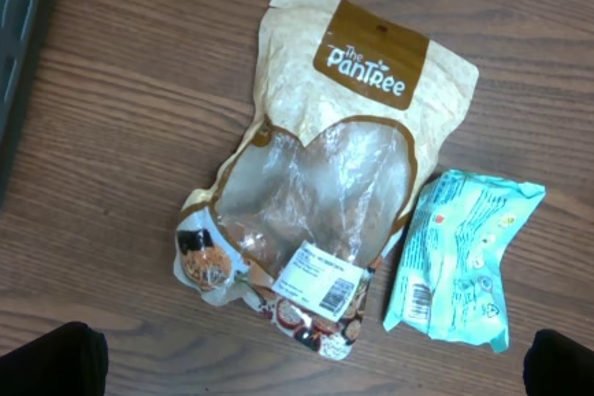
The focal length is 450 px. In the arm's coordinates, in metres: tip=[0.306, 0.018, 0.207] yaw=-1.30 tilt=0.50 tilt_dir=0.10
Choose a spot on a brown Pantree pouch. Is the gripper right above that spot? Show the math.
Brown Pantree pouch: at (288, 232)
Where the gripper would land: (282, 256)
Error right in the picture: about 0.003 m
Error up in the picture: about 0.016 m
Picture right, in the arm's axes = (cos(yaw), sin(yaw)) = (cos(-1.30), sin(-1.30)) = (0.267, -0.964)
Picture up, in the arm's axes = (-sin(yaw), cos(yaw)) = (0.964, 0.267)
Move = error right * picture right + error up * picture up = 0.003 * (0.267, -0.964) + 0.016 * (0.964, 0.267) = (0.016, 0.001) m
Goal = tip + move = (0.306, 0.018) + (0.016, 0.001) = (0.322, 0.019) m
Length of the move = sqrt(0.016^2 + 0.001^2) = 0.016 m
Lined up (within 0.02 m)? 0.016 < 0.02, so yes
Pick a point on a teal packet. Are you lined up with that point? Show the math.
Teal packet: at (476, 206)
Where the gripper would land: (282, 256)
Error right in the picture: about 0.124 m
Error up in the picture: about 0.034 m
Picture right, in the arm's axes = (cos(yaw), sin(yaw)) = (cos(-1.30), sin(-1.30)) = (0.267, -0.964)
Picture up, in the arm's axes = (-sin(yaw), cos(yaw)) = (0.964, 0.267)
Move = error right * picture right + error up * picture up = 0.124 * (0.267, -0.964) + 0.034 * (0.964, 0.267) = (0.066, -0.110) m
Goal = tip + move = (0.306, 0.018) + (0.066, -0.110) = (0.372, -0.092) m
Length of the move = sqrt(0.066^2 + (-0.110)^2) = 0.128 m
Lined up (within 0.02 m)? 0.128 >= 0.02, so no
